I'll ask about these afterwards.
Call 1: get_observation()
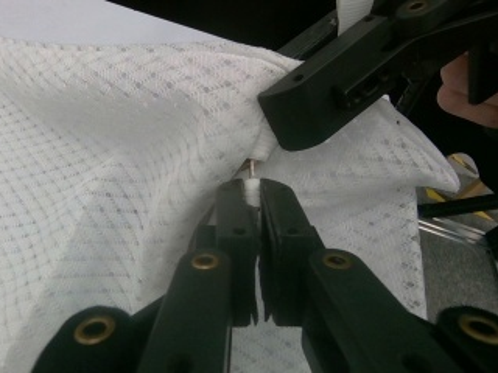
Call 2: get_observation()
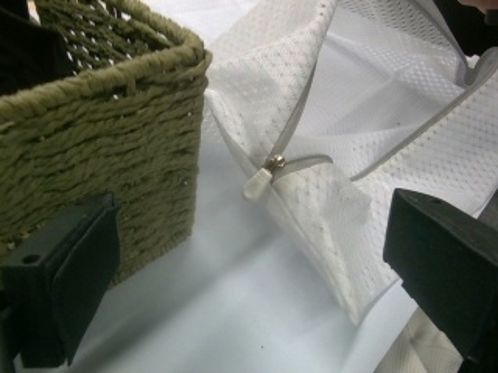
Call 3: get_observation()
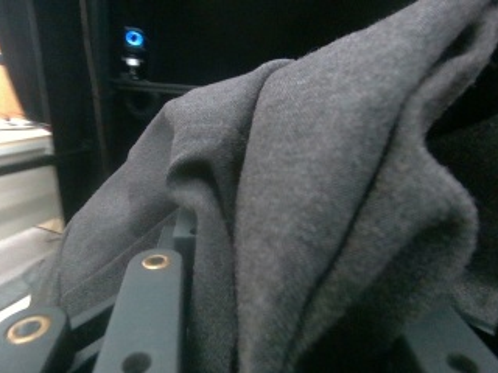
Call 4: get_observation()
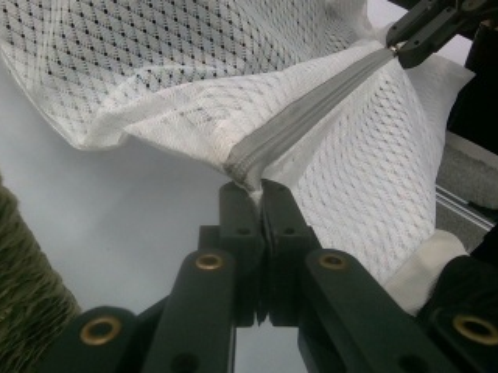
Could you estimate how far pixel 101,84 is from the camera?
7 inches, roughly.

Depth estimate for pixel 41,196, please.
About 7 inches.

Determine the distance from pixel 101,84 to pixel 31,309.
I'd say 5 inches.

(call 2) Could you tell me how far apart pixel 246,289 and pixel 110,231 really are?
Best guess: 5 inches.

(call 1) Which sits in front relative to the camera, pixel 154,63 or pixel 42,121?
That would be pixel 154,63.

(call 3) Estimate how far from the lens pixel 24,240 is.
About 63 inches.

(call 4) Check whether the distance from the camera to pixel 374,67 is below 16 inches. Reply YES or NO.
YES.

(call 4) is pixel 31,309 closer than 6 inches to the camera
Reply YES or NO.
YES.

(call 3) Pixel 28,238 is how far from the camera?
It's 64 inches away.

